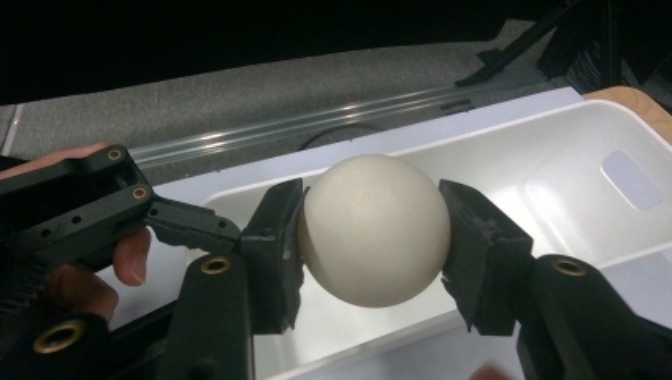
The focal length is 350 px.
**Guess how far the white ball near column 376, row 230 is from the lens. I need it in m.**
0.079 m

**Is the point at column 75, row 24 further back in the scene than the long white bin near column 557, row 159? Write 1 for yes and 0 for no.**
1

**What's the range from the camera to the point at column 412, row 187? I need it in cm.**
8.5 cm

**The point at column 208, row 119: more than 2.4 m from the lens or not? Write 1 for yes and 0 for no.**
0

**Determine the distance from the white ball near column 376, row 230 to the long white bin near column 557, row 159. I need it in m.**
0.249 m

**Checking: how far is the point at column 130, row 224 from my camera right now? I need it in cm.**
14.6 cm

